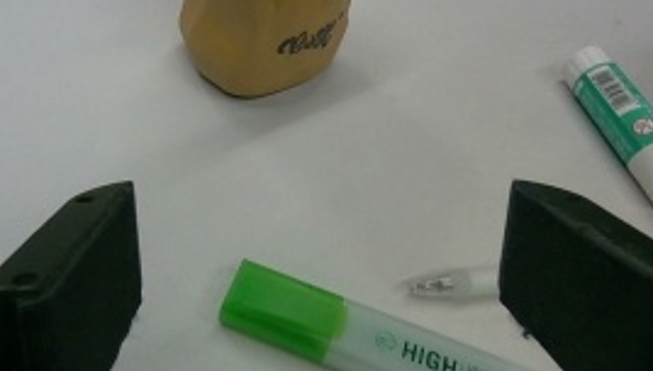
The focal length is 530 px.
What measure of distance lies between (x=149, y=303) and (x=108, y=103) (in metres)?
0.10

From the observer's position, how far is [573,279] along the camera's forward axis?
8.5cm

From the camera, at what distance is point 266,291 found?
18.5 cm

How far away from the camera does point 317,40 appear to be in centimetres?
24.9

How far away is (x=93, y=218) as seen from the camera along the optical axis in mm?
79

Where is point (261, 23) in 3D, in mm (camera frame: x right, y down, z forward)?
(-28, -70, 225)

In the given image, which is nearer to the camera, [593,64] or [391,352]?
[391,352]

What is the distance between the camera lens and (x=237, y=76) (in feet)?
0.80

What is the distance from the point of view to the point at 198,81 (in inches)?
10.23

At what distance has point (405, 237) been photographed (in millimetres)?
229

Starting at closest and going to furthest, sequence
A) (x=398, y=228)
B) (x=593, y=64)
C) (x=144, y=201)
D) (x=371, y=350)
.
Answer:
(x=371, y=350) < (x=144, y=201) < (x=398, y=228) < (x=593, y=64)

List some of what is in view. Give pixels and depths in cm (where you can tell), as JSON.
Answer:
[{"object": "clear pen", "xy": [454, 281]}, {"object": "green-capped highlighter", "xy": [391, 352], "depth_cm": 18.2}]

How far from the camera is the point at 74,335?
68 mm

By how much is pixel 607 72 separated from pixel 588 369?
258 mm

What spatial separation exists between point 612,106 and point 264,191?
0.629 ft

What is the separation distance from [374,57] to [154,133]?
0.14 metres

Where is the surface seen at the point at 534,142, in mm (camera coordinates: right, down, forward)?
(109, -23, 288)

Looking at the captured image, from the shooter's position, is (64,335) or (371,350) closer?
(64,335)
